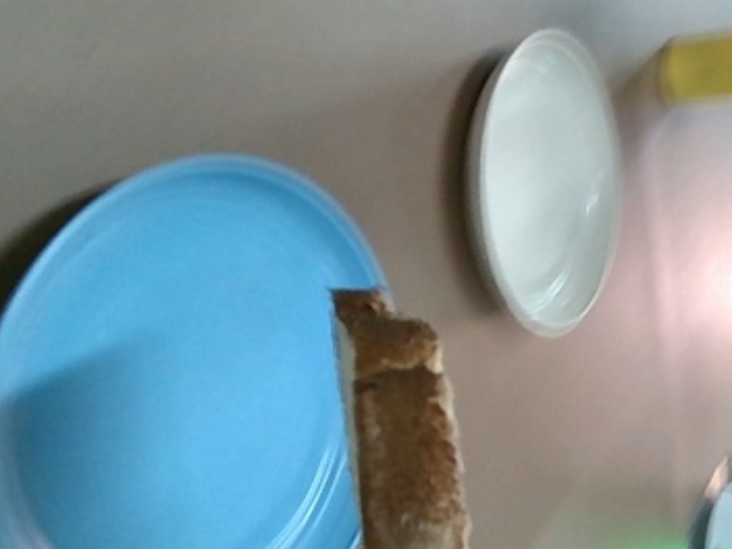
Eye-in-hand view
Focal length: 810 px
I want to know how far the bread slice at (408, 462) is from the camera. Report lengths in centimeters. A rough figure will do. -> The bread slice at (408, 462) sits about 13 cm away.
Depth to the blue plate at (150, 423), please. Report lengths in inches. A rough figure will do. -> 12 in.
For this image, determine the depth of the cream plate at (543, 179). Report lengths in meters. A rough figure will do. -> The depth is 0.58 m.
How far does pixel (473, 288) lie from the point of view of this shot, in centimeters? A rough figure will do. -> It's roughly 51 cm from the lens.
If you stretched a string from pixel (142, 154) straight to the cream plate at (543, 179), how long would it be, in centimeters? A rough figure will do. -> ~33 cm
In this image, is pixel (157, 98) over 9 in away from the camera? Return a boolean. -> True
